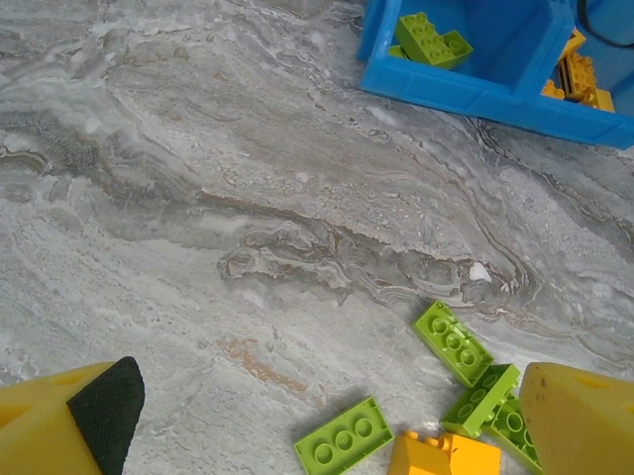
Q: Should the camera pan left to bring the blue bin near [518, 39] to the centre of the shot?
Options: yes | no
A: no
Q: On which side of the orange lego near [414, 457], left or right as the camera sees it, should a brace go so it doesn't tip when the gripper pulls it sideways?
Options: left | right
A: left
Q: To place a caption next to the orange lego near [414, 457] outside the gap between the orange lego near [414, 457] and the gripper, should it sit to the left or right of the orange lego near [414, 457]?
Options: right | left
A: right
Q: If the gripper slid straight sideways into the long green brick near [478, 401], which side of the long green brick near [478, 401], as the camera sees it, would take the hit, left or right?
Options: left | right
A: left
